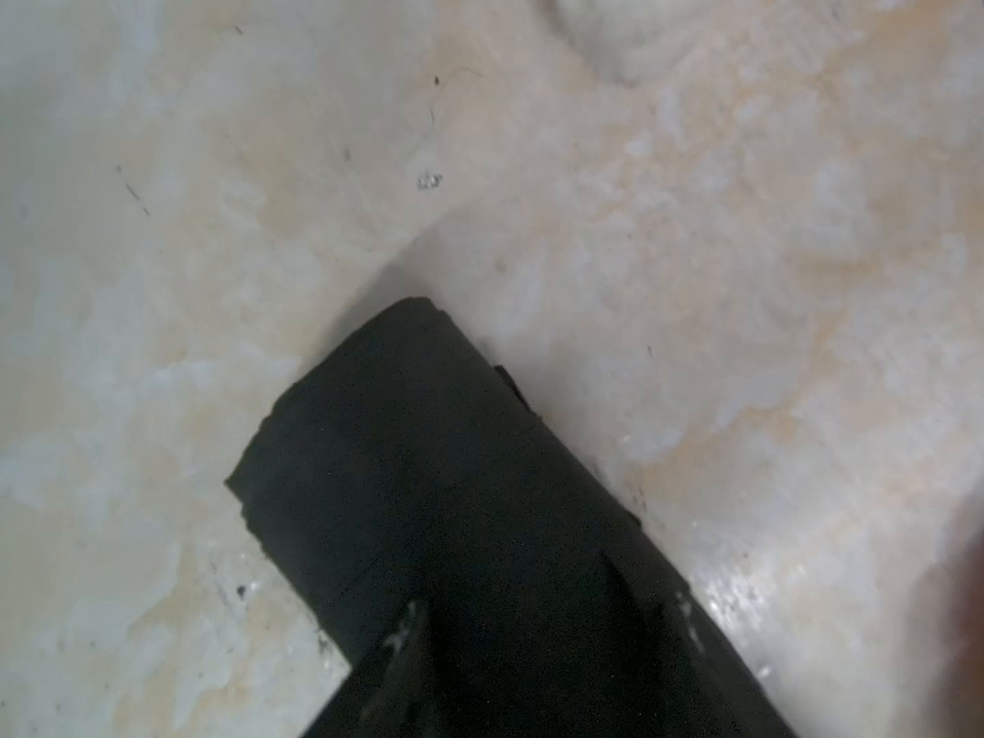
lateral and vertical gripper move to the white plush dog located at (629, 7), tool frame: right by 2.4 centimetres / up by 11.2 centimetres
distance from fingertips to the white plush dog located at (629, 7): 14.1 centimetres
